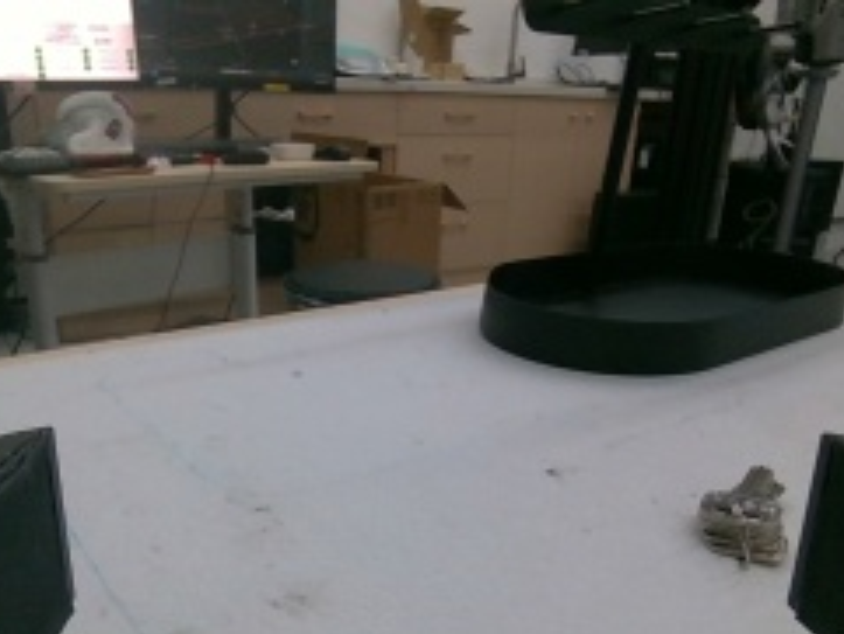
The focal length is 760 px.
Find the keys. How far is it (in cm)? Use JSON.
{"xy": [737, 520], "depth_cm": 25.3}
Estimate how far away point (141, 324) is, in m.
2.061
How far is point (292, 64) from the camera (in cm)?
191.0
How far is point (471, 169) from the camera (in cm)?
293.2
